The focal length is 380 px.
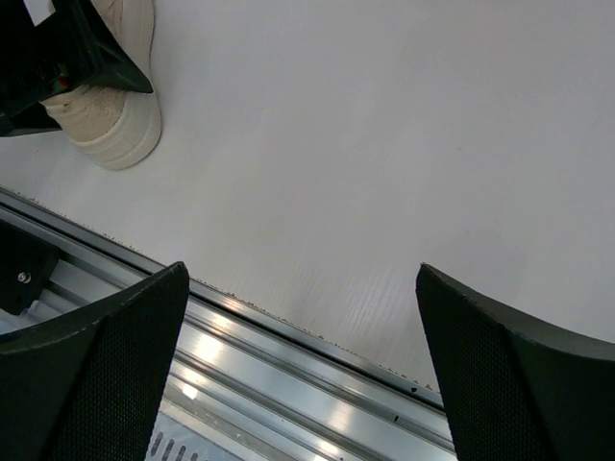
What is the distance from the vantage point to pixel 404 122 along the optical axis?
32.2 centimetres

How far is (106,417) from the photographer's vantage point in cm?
9.0

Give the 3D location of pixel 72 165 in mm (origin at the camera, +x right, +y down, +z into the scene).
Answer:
(-243, -66, 384)

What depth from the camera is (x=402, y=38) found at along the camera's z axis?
0.342 metres

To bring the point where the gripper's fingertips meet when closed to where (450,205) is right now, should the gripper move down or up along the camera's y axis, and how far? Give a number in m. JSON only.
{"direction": "up", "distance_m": 0.038}

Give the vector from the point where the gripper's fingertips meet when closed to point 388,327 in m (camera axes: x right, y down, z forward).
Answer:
(0.063, 0.055, 0.134)

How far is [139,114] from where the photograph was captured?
0.342 m

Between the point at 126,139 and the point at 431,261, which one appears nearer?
the point at 431,261

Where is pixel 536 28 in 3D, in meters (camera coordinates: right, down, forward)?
(0.195, -0.173, 0.319)

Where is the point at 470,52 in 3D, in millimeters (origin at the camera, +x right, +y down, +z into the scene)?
(141, -155, 325)

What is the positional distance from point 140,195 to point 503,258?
0.320 meters

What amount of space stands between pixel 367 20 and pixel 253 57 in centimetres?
11.5

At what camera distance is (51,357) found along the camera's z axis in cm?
7.1

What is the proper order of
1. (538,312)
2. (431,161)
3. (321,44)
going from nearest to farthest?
(538,312)
(431,161)
(321,44)

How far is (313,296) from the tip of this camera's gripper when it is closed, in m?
0.155

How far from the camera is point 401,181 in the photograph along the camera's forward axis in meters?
0.310

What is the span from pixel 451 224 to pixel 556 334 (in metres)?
0.220

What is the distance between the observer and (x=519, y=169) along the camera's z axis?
0.960 feet

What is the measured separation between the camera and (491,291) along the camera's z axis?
0.275 meters

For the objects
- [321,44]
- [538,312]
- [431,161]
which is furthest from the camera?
[321,44]

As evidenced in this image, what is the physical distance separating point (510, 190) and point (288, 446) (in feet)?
0.840

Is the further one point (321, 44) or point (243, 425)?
point (321, 44)

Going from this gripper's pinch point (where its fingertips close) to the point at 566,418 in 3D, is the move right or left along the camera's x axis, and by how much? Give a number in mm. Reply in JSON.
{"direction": "right", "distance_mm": 48}

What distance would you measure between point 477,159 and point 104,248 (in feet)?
1.116

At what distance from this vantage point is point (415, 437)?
0.854ft

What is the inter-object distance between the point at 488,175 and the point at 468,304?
0.225 m
